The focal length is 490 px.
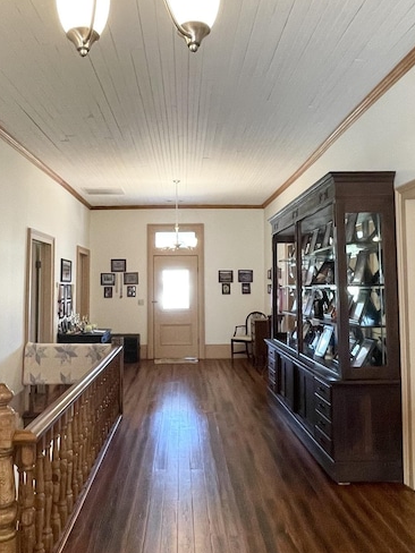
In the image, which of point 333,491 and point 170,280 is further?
point 170,280

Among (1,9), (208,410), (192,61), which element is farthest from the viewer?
(208,410)

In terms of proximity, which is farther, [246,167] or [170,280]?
[170,280]

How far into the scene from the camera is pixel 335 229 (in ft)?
13.6

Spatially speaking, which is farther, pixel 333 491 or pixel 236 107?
pixel 236 107

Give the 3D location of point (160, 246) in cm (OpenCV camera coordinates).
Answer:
(-100, -65, 1021)

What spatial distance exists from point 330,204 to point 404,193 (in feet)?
1.94

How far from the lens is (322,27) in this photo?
124 inches

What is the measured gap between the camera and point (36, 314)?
7.33 metres

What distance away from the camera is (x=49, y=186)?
276 inches

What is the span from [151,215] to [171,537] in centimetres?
785

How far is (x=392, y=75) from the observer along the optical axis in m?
3.87

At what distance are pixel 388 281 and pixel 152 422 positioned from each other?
117 inches

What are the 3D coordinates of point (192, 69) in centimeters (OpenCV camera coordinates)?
(-12, -159, 368)

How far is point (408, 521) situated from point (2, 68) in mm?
4232

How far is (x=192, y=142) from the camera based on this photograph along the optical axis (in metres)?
5.62

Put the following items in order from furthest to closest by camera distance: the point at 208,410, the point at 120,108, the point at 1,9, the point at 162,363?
1. the point at 162,363
2. the point at 208,410
3. the point at 120,108
4. the point at 1,9

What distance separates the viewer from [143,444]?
4703 millimetres

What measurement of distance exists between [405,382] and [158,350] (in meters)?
6.70

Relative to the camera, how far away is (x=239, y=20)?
3.00m

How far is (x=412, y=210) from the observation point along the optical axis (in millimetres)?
3870

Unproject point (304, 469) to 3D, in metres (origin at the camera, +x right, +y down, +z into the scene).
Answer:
(0.78, 1.57, 4.17)

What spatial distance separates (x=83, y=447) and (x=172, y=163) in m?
4.18
